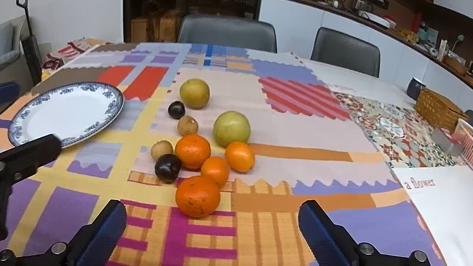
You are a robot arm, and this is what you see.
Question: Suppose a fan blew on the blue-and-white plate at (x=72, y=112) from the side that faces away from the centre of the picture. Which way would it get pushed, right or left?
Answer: right

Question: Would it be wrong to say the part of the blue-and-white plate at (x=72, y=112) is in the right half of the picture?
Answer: yes

